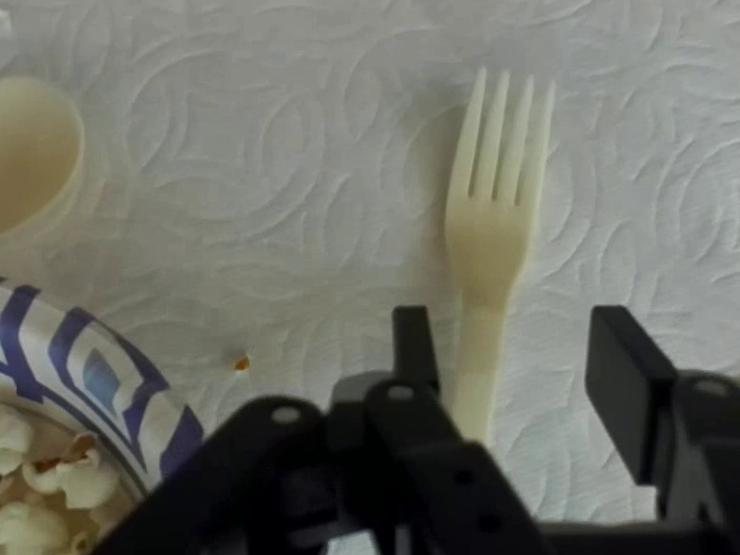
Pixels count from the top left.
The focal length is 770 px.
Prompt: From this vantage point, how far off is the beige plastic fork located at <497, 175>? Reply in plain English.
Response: Looks like 20.3 cm.

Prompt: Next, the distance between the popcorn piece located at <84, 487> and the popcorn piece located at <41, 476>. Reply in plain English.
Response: Somewhere around 1.0 cm.

